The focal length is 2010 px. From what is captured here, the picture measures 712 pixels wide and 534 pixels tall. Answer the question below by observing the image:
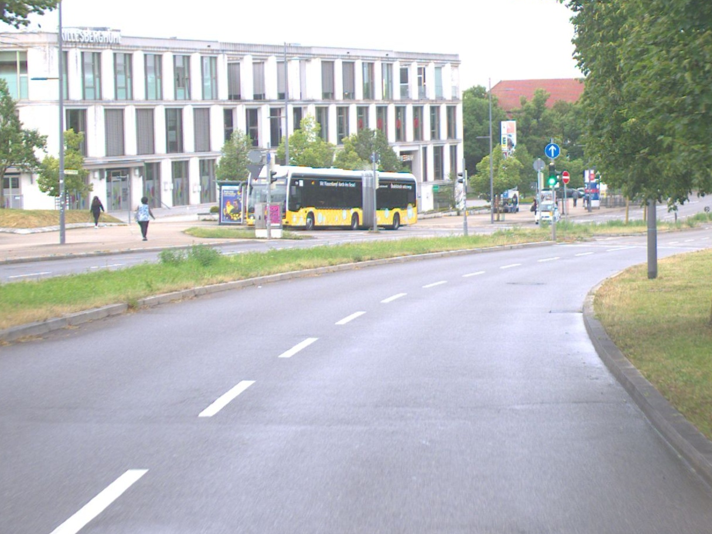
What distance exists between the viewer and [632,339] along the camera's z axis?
72.1ft

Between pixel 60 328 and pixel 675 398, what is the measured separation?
10.6 metres

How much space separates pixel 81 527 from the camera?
979 cm

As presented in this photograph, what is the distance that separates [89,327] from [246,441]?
38.7 ft

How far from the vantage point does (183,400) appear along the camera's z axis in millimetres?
16294

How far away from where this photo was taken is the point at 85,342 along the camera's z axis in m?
22.9

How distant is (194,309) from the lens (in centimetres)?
2943

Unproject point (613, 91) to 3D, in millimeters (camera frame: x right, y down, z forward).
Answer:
(2691, -1824, 20888)

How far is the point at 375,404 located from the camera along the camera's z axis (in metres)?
15.8

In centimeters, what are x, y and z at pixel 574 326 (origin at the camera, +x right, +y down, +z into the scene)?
(288, 78, 2637)

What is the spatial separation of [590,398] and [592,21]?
829cm

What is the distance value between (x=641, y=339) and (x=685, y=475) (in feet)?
33.7

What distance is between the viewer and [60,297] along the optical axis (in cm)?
2842

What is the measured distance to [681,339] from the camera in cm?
2163

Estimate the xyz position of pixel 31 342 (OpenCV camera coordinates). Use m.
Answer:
(-3.60, 0.83, 22.44)

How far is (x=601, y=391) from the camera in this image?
1720 centimetres

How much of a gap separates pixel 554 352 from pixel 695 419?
25.8 ft

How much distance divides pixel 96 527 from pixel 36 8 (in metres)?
15.3
